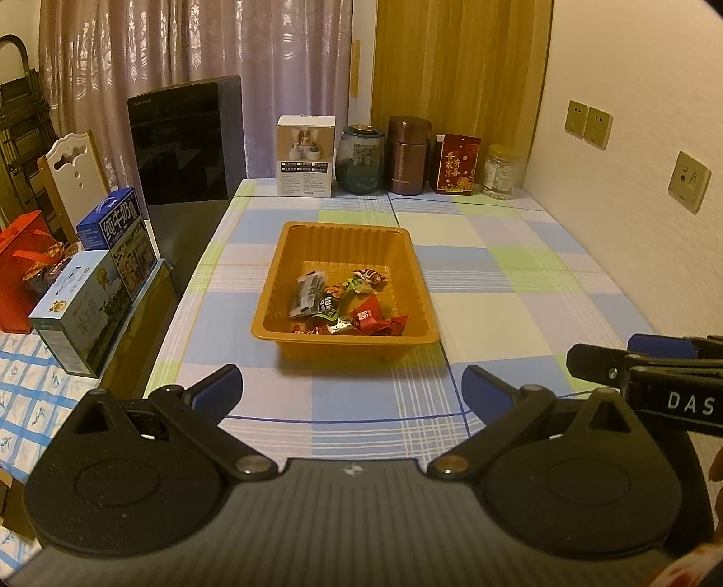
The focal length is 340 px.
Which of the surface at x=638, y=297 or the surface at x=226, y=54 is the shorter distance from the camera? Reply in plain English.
When the surface at x=638, y=297 and the surface at x=226, y=54 are compared by distance to the camera, the closer is the surface at x=638, y=297.
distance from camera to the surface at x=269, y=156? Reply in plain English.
The camera is separated from the surface at x=269, y=156 by 169.7 centimeters.
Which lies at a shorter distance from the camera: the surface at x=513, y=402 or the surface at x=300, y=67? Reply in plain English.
Of the surface at x=513, y=402 and the surface at x=300, y=67, the shallower in depth is the surface at x=513, y=402.
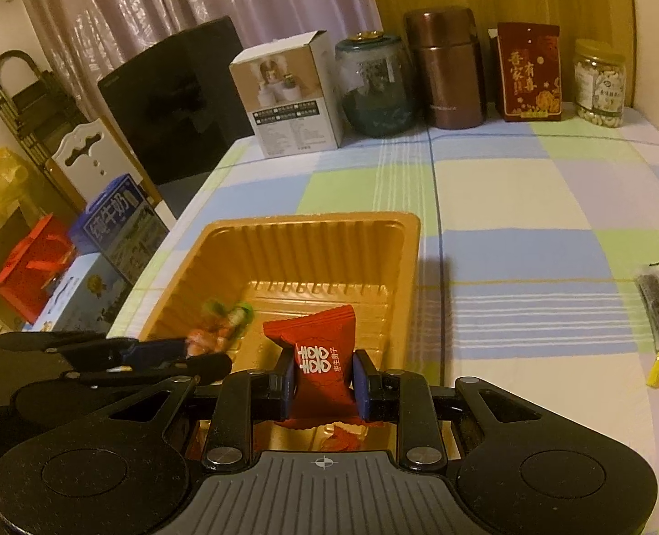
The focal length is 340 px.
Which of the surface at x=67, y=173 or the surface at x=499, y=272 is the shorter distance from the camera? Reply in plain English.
When the surface at x=67, y=173 and the surface at x=499, y=272 are compared by distance to the camera, the closer is the surface at x=499, y=272.
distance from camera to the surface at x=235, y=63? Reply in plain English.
The camera is separated from the surface at x=235, y=63 by 43.8 centimeters.
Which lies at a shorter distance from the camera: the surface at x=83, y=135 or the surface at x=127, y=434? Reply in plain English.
Of the surface at x=83, y=135 and the surface at x=127, y=434, the shallower in depth is the surface at x=127, y=434.
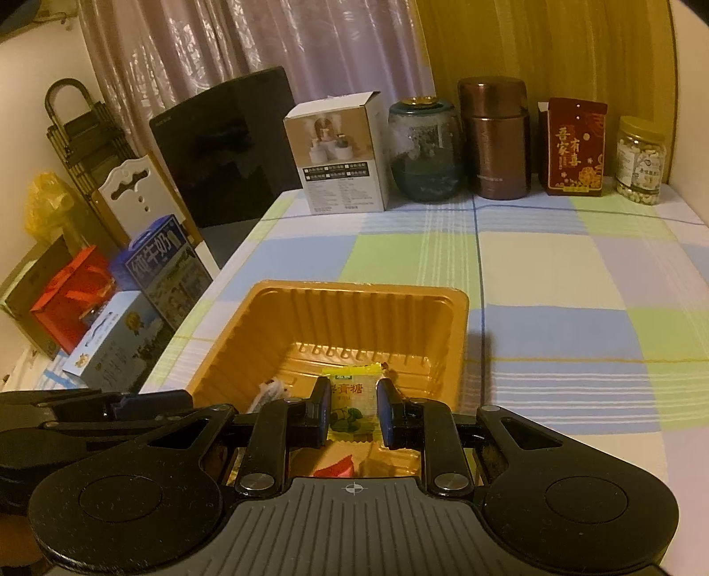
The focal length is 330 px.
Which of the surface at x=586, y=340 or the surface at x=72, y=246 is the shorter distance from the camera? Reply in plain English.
When the surface at x=586, y=340 and the surface at x=72, y=246 are compared by distance to the camera, the closer is the surface at x=586, y=340.
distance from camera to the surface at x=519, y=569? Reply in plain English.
The camera is separated from the surface at x=519, y=569 by 3.3 centimeters.
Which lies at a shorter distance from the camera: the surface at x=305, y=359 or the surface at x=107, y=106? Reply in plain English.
Of the surface at x=305, y=359 and the surface at x=107, y=106, the shallower in depth is the surface at x=305, y=359.
